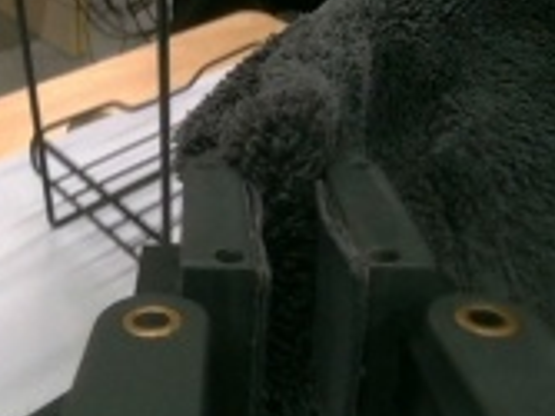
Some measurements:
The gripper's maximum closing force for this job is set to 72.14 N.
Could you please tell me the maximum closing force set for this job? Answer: 72.14 N
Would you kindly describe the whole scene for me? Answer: A dark gripper with two jaws is in the foreground, right up against a fluffy dark grey fabric that fills much of the view. To the left, a black wire rack stands on a white surface, with a light wood-coloured surface behind it.
How far off is the surface at <536, 251> from whoever took this picture? Answer: 6.3 inches
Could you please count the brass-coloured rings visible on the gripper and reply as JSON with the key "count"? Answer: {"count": 2}
Is the towel at <480, 134> or the surface at <131, 244> the nearer one? Answer: The towel at <480, 134>
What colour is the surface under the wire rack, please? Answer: White
